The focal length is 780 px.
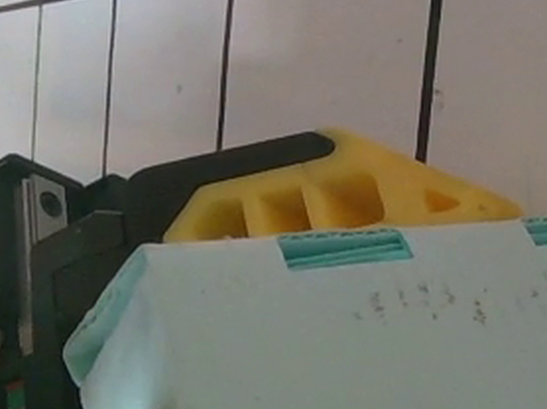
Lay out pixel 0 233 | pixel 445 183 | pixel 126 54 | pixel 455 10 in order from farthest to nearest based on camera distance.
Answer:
pixel 126 54, pixel 455 10, pixel 0 233, pixel 445 183

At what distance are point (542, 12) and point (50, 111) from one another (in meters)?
0.31

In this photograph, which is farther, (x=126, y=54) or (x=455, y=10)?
(x=126, y=54)

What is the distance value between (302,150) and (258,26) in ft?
0.41

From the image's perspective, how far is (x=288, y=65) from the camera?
244mm

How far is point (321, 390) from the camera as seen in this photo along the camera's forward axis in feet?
0.30

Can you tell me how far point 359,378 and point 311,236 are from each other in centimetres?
2.0

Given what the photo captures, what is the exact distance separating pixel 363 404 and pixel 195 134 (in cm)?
20.9

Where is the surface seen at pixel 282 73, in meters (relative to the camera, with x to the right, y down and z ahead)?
(0.003, -0.041, 0.246)

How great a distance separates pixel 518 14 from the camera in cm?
17.0

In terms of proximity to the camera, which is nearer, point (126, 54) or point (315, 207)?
point (315, 207)

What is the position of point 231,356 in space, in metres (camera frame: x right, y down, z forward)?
(-0.005, 0.017, 0.088)

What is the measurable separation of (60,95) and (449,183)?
31.2 cm

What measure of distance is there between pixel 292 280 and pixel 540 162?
0.294ft

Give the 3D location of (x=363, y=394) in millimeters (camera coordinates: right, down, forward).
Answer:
(11, 23, 93)

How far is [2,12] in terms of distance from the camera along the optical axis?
49.1 cm

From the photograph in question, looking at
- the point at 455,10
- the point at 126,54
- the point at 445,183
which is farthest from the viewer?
the point at 126,54

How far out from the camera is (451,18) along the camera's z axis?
18.7cm

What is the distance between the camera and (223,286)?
3.69 inches

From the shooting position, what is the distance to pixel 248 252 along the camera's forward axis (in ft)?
0.32

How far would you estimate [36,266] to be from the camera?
146mm

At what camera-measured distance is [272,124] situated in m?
0.25
